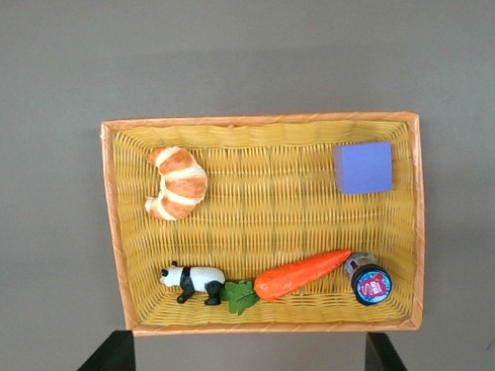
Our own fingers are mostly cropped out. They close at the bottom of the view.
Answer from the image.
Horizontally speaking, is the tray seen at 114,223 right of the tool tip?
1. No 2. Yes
1. No

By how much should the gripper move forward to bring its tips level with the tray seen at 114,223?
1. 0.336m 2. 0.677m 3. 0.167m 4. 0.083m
1. 0.336m

